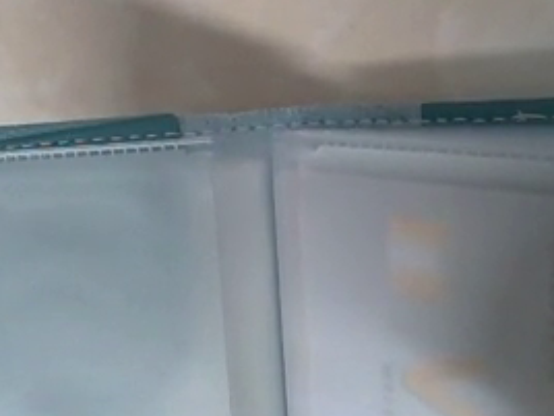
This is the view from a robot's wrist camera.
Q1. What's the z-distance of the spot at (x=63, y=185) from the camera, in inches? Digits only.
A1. 5.2

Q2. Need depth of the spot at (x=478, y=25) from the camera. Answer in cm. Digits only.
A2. 11.8

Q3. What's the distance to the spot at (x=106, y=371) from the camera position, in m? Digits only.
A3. 0.136

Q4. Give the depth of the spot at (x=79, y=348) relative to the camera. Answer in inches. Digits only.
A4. 5.4

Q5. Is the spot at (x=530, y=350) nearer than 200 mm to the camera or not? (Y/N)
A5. Y

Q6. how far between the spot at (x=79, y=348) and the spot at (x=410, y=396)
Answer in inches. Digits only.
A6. 2.2

